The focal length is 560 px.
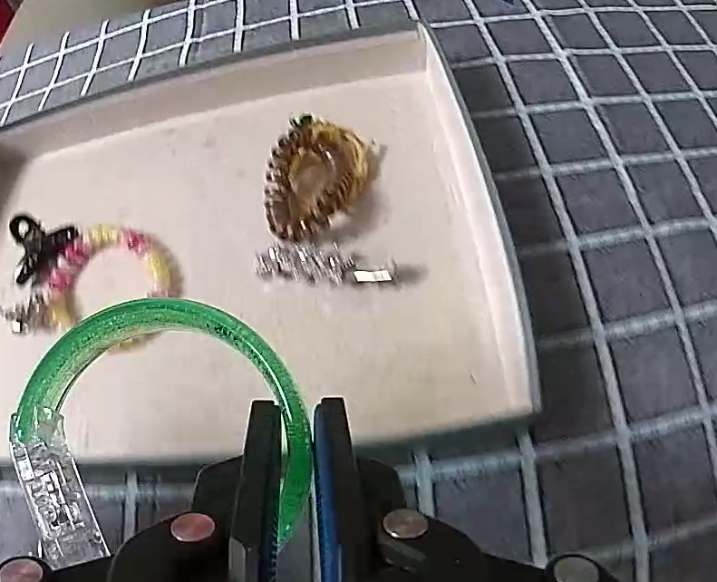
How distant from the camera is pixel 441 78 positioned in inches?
10.19

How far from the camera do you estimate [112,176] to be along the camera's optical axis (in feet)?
0.954

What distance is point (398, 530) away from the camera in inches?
3.14

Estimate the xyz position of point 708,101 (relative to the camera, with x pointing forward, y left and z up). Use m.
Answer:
(0.267, -0.209, 0.107)

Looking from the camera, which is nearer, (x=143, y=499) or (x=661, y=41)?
(x=143, y=499)

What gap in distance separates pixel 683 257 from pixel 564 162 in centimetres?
7.5

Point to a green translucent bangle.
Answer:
(160, 312)

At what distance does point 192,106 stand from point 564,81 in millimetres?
214

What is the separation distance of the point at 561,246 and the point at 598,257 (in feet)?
0.058

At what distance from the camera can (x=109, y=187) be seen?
0.942 ft

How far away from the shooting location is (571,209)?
0.799ft

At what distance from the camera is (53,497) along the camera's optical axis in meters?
0.116

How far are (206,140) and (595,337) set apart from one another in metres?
0.221

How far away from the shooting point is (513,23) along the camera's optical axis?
31.5 cm

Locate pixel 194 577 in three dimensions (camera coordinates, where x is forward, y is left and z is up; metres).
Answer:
(0.069, 0.022, -0.041)

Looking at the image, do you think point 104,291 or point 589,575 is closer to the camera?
point 589,575

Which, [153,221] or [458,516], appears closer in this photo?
[458,516]

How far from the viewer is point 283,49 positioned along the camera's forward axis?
0.917 ft
